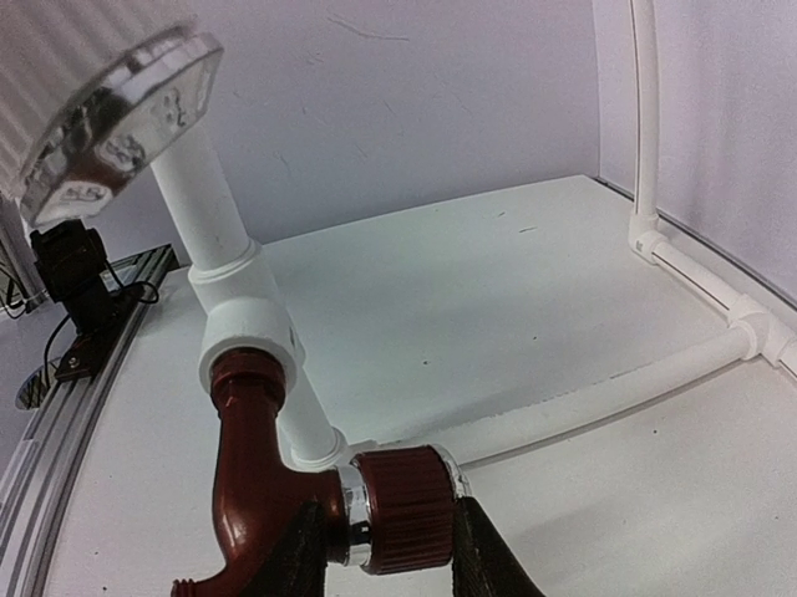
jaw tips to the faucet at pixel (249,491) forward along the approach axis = 0.9 cm.
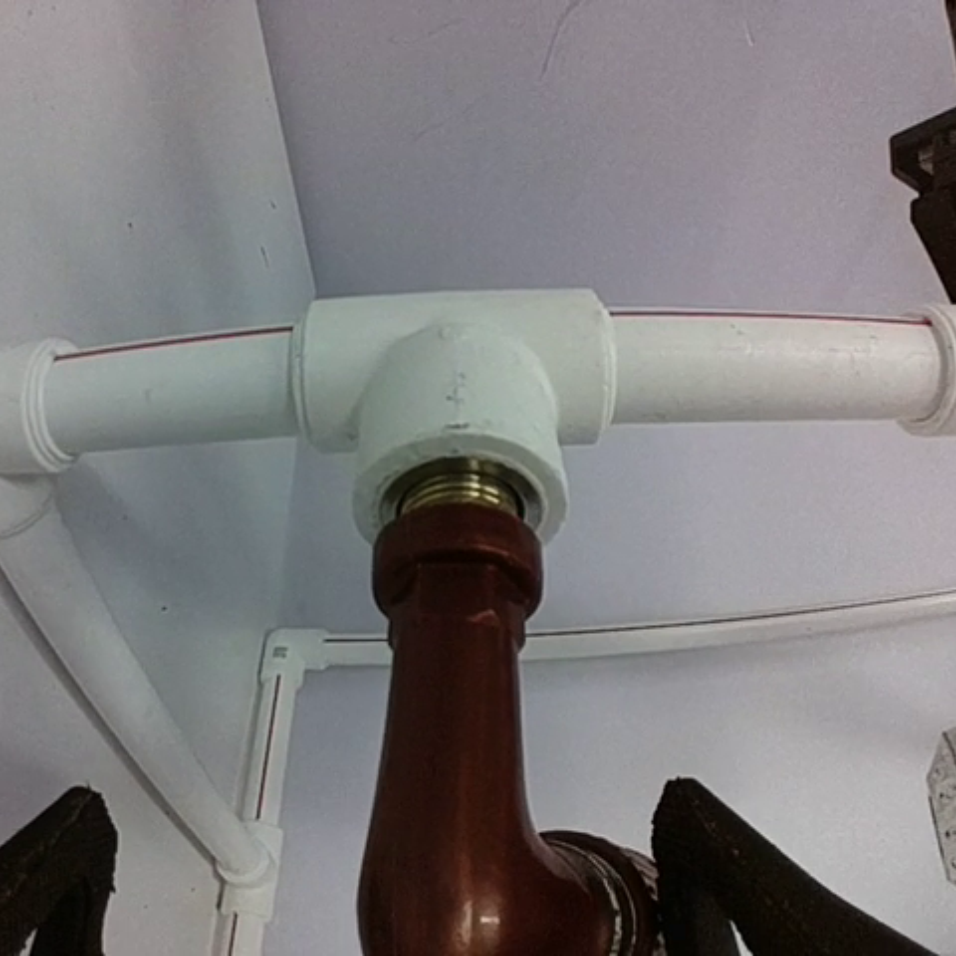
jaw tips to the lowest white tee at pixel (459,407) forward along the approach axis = 4.3 cm.
